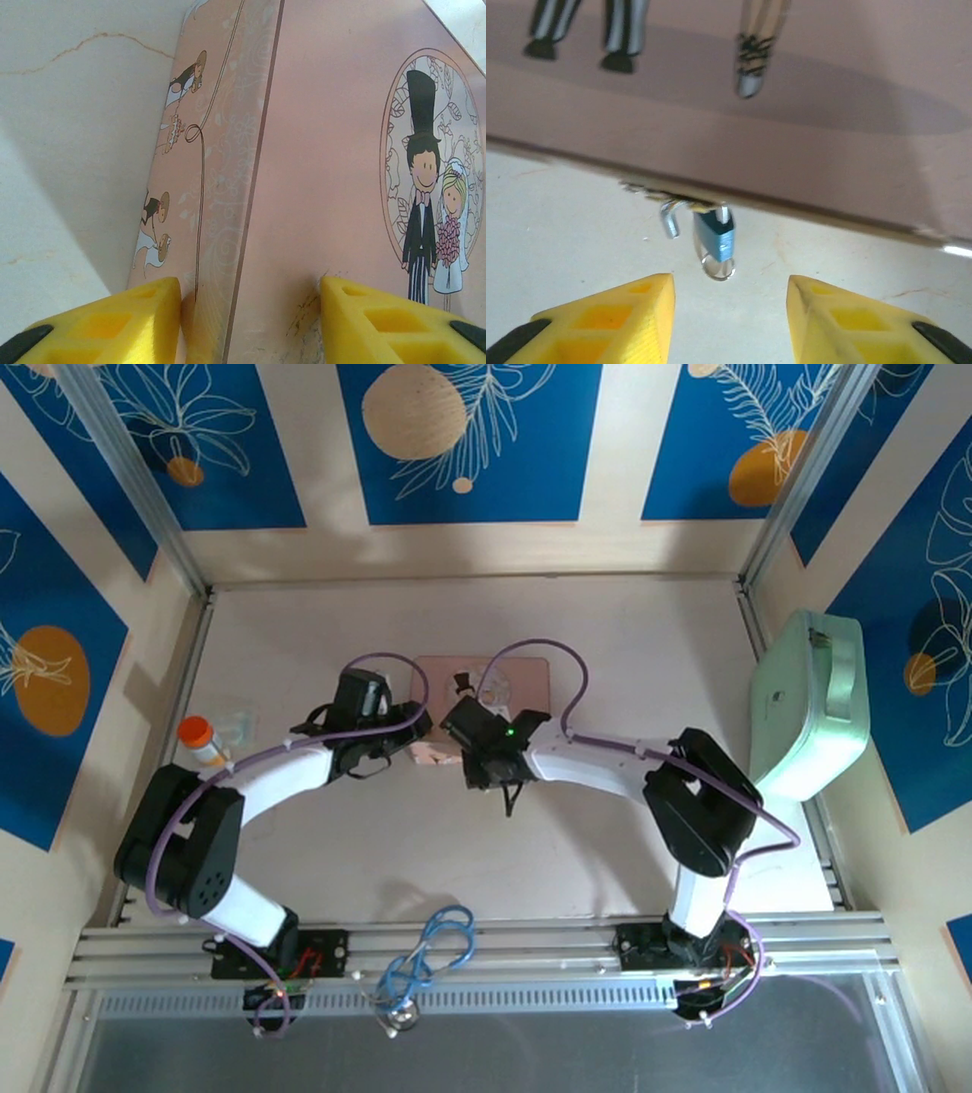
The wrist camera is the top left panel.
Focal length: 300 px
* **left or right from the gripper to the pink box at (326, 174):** Right
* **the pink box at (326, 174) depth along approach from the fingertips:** 1.9 centimeters
